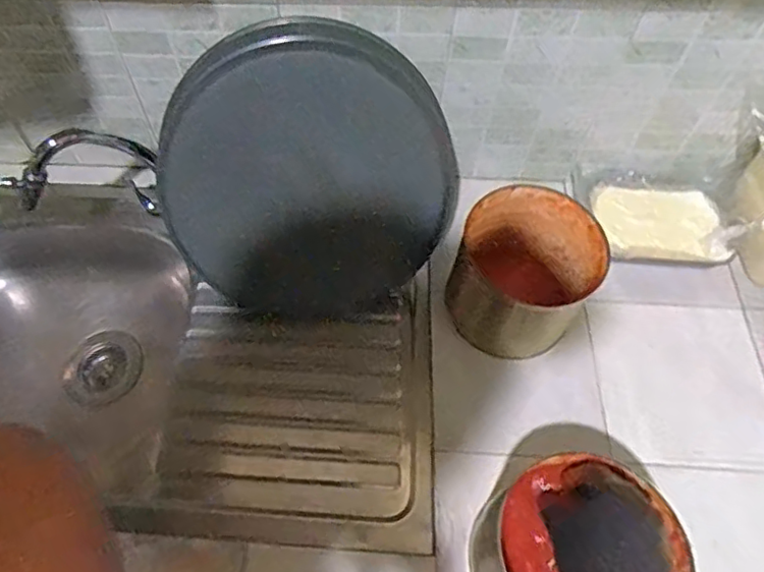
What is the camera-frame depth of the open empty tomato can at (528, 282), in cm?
74.4
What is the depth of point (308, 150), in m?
0.729
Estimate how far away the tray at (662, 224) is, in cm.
81.2
